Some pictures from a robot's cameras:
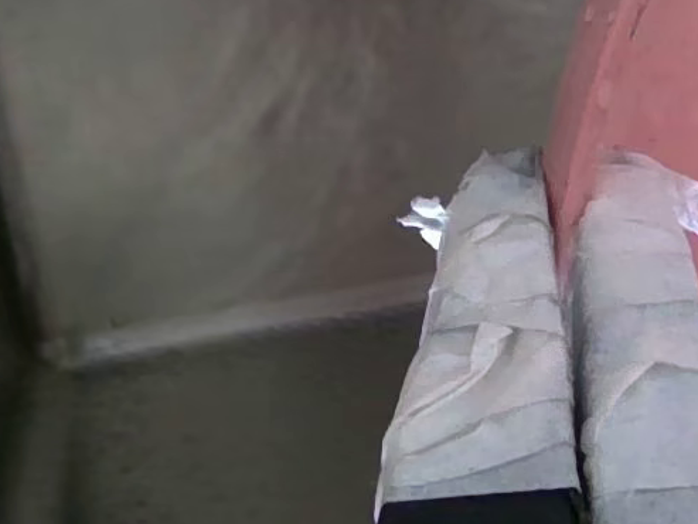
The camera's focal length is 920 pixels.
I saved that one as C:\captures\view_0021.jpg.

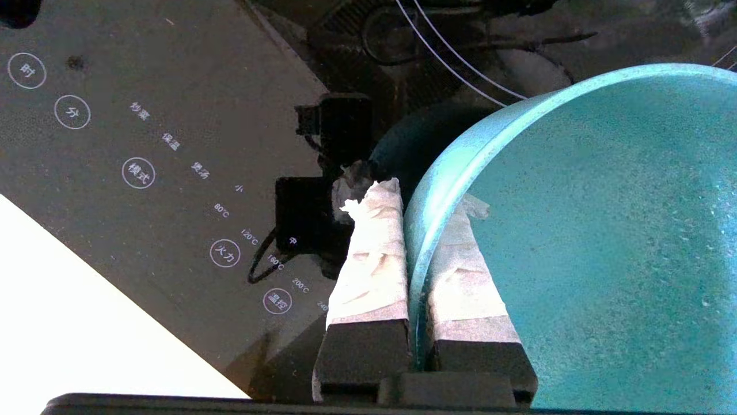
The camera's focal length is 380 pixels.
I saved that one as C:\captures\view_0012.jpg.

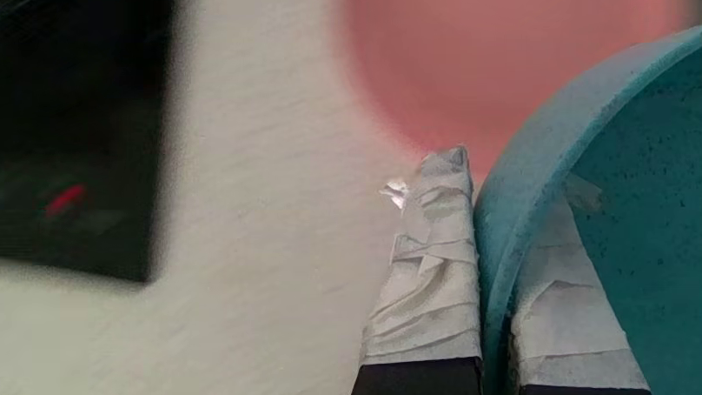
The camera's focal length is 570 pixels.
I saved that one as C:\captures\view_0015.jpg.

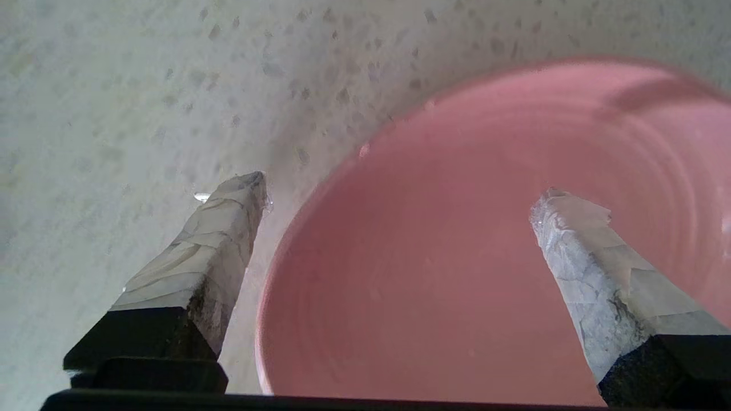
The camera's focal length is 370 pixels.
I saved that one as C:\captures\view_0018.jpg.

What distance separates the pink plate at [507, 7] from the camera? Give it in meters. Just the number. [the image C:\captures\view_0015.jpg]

0.349

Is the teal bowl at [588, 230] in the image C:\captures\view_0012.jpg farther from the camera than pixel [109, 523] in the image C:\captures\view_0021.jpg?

no

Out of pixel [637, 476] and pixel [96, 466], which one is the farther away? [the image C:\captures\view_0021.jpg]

pixel [96, 466]

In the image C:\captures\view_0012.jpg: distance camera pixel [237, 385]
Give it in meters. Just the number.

0.162

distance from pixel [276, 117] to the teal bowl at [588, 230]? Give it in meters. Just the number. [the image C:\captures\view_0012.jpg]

0.147

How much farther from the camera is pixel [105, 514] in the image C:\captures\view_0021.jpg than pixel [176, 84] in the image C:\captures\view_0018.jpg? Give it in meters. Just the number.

0.203

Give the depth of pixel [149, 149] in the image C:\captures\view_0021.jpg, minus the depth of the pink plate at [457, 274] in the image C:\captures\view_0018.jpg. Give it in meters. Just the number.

0.216

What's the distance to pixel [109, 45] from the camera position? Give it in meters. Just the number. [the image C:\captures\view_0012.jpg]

0.158

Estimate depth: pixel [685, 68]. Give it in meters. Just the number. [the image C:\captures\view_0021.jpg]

0.134

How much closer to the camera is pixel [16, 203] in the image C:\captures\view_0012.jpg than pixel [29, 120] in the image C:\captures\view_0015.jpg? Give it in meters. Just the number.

0.250

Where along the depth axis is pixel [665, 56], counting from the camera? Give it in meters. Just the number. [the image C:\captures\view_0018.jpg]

0.136

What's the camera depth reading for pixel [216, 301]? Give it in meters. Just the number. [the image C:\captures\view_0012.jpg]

0.153

